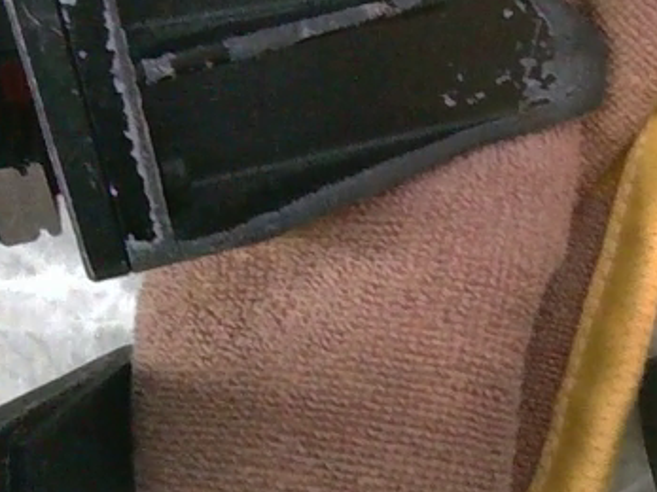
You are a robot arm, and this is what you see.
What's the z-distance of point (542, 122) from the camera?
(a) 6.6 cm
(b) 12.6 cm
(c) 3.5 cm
(b) 12.6 cm
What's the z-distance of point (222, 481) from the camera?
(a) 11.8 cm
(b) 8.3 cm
(a) 11.8 cm
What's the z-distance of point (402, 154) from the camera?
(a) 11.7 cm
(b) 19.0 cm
(a) 11.7 cm
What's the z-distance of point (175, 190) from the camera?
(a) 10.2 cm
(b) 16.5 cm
(a) 10.2 cm
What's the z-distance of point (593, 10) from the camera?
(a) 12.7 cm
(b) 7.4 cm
(a) 12.7 cm
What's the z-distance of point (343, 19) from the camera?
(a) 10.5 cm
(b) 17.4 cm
(a) 10.5 cm
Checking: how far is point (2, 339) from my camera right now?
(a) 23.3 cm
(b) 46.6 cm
(a) 23.3 cm
